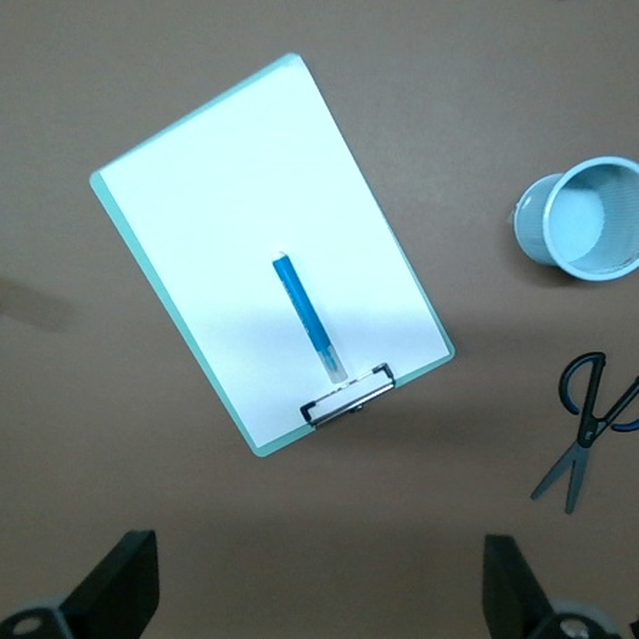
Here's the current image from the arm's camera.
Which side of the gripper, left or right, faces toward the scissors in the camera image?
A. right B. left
A. right
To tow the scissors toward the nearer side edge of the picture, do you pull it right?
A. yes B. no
A. yes
